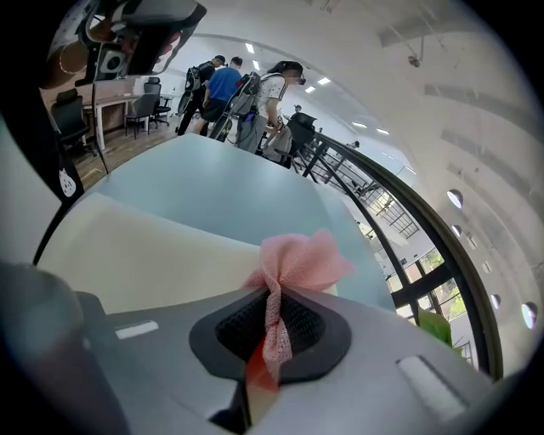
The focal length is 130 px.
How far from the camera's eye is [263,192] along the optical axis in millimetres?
347

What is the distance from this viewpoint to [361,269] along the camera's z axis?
302 mm

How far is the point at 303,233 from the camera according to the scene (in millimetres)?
299

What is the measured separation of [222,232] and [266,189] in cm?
20.7

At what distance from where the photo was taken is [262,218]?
27.2cm

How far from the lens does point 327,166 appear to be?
1036mm

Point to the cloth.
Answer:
[293, 262]

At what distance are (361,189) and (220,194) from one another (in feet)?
15.113

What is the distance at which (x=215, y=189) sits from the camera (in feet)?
0.886

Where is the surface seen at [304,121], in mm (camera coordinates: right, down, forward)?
(447, -1303, 1410)

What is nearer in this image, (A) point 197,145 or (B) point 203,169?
(B) point 203,169

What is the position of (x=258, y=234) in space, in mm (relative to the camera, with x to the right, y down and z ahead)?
(-22, 28, 238)

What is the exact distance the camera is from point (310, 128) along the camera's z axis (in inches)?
55.63

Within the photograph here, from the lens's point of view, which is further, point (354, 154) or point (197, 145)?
point (354, 154)

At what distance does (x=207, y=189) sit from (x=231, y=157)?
0.216 m

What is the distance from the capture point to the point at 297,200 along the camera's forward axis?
0.399 m

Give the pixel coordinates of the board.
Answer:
(153, 246)

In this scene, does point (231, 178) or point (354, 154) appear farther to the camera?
point (354, 154)

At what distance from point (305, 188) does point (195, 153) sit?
419 mm
